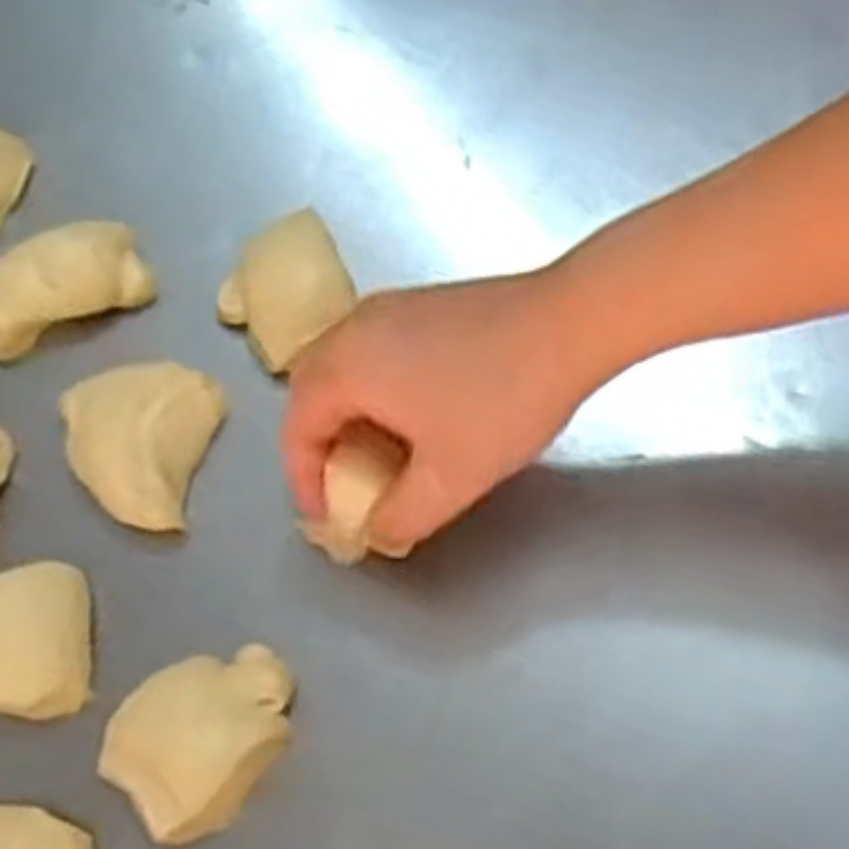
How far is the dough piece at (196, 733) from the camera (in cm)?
49.7
